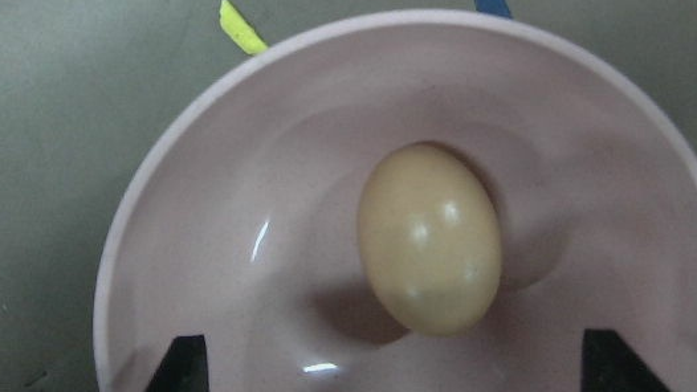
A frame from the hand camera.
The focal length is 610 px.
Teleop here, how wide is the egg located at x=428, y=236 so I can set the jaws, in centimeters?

Best guess: 4 cm.

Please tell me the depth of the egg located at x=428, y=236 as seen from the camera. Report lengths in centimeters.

18 cm or so.

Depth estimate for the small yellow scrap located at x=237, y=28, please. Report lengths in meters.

It's roughly 0.20 m from the lens.

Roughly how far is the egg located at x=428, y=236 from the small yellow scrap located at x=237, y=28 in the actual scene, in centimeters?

roughly 9 cm

